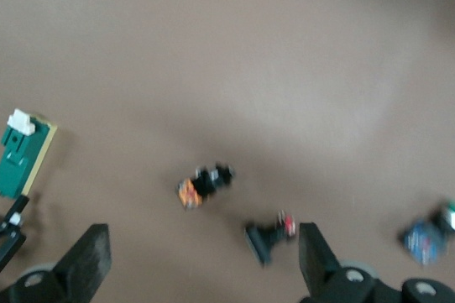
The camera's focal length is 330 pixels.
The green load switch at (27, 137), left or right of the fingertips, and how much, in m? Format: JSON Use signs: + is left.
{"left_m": 0.263}

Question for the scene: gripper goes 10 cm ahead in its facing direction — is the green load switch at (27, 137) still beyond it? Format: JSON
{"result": true}

